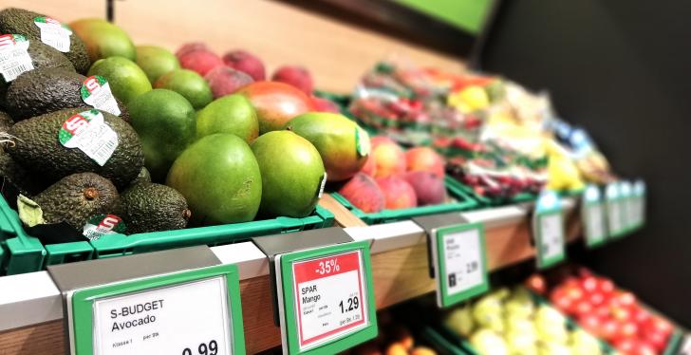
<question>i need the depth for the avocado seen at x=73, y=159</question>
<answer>67.1 centimetres.</answer>
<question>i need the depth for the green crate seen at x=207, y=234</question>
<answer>69.6 centimetres.</answer>
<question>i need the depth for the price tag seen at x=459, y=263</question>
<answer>98.4 centimetres.</answer>
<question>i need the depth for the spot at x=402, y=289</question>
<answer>94.3 centimetres.</answer>
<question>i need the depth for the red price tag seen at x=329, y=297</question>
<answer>74.5 centimetres.</answer>
